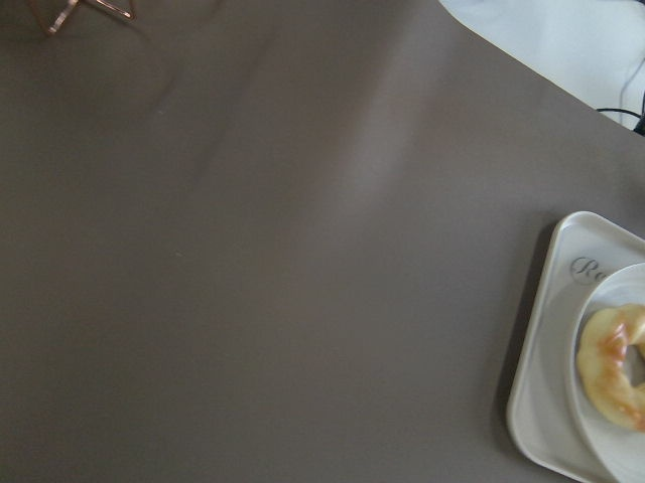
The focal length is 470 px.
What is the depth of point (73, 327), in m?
0.30
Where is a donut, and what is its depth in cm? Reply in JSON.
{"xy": [615, 329], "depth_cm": 37.3}
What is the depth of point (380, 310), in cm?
35.4
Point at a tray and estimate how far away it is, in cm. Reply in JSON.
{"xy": [590, 247], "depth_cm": 41.5}
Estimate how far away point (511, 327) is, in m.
0.38
